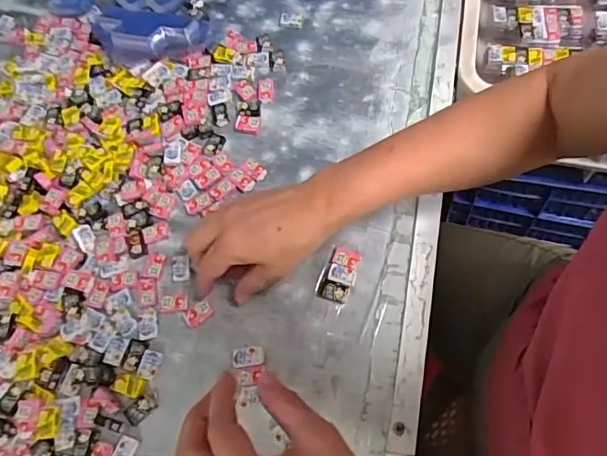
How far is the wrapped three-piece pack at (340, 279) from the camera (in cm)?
50.5
